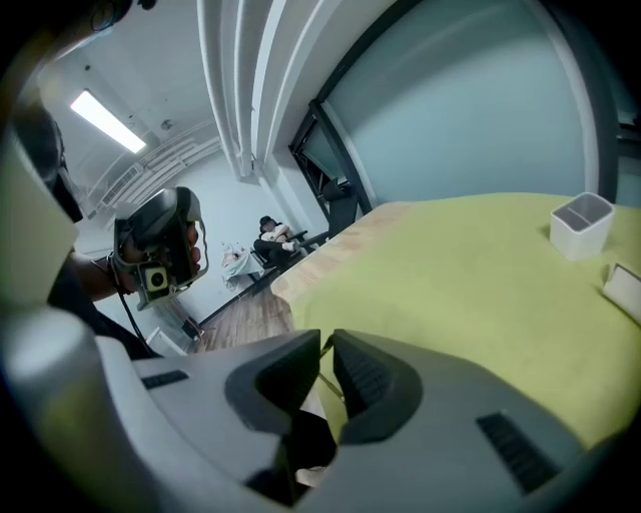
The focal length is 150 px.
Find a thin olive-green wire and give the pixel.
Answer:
(327, 347)

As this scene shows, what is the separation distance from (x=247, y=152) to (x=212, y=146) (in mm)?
1042

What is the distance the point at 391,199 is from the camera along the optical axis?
1.227m

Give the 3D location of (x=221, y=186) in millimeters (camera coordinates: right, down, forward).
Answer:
(-1847, -1213, 2299)

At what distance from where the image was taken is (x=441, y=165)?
0.710 metres

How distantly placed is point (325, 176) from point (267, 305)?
2.005 meters

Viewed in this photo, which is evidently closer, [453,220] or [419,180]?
[453,220]

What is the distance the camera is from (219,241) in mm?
2400

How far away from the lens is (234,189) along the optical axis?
2.402m

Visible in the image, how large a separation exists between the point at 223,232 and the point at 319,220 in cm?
175.8

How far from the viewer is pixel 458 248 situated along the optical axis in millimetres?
276

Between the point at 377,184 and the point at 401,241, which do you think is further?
the point at 377,184

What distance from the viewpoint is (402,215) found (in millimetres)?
586

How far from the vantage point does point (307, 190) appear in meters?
2.046

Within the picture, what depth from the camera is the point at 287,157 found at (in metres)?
1.859

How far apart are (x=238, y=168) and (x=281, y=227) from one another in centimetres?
123.1

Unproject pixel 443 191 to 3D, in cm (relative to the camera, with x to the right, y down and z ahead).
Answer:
(78.8, -40.9, 80.3)

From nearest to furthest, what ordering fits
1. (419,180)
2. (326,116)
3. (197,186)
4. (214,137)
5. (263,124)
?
(419,180) → (326,116) → (263,124) → (214,137) → (197,186)
